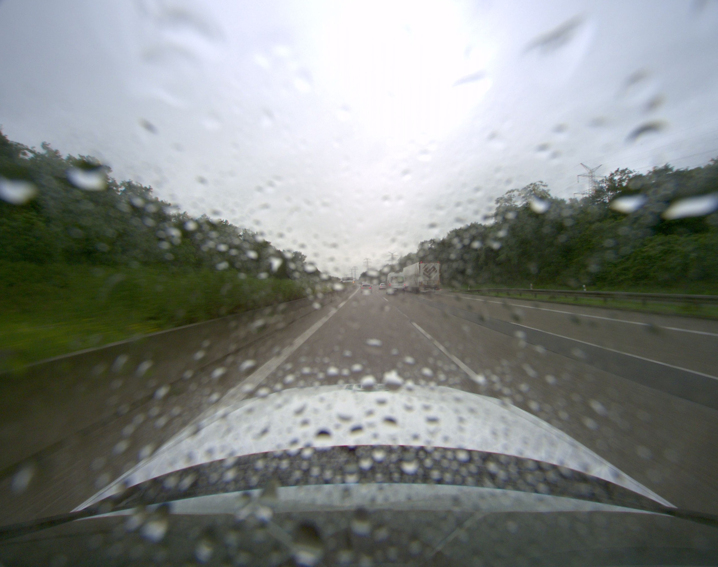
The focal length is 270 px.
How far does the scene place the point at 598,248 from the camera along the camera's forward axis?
32.1 meters

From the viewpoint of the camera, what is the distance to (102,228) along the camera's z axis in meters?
32.9

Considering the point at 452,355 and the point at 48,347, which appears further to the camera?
the point at 452,355

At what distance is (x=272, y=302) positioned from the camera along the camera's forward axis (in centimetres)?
946

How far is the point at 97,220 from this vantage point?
3543 cm

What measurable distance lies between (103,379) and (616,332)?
36.2ft

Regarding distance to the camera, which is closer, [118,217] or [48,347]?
[48,347]

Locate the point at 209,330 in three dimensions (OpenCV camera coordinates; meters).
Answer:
(-3.09, 0.96, 5.36)

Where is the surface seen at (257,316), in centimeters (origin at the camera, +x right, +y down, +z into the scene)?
(-302, 95, 760)

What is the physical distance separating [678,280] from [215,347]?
36530 millimetres

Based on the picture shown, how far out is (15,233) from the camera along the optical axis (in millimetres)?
24200

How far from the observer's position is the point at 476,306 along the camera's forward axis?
16276 millimetres

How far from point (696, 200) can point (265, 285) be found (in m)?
48.0

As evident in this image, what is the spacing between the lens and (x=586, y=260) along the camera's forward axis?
32784 millimetres

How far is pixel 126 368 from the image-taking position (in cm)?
347

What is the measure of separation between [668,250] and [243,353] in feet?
124

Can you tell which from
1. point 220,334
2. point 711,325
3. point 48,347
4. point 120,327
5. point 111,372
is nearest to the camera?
point 48,347

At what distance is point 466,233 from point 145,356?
2484 inches

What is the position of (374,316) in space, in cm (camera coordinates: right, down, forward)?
(49, 154, 1208)

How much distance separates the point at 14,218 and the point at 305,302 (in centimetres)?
3437

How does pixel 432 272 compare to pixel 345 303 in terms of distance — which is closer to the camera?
pixel 345 303

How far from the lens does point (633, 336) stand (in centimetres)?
710

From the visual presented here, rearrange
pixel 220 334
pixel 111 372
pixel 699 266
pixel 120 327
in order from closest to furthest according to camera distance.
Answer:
pixel 111 372 → pixel 120 327 → pixel 220 334 → pixel 699 266
